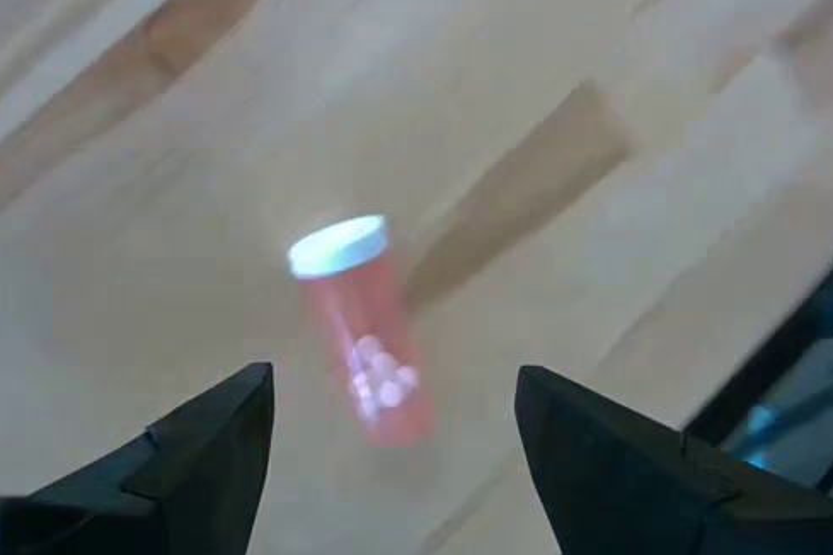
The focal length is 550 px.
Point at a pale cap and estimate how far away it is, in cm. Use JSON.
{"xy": [338, 247], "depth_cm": 16.8}
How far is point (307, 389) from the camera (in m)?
0.174
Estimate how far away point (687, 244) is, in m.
0.209
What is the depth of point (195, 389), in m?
0.164
